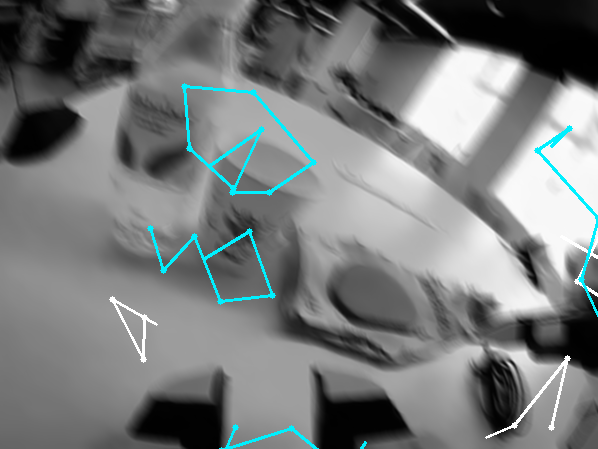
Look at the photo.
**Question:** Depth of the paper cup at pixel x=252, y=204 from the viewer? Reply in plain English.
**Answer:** Depth: 16.5 centimetres.

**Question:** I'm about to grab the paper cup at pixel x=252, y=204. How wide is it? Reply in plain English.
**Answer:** 6.1 centimetres wide.

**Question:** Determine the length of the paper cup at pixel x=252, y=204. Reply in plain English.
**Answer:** 9.4 centimetres, roughly.

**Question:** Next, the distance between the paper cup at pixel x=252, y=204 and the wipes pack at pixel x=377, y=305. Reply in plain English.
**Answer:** I'd say 15.4 centimetres.

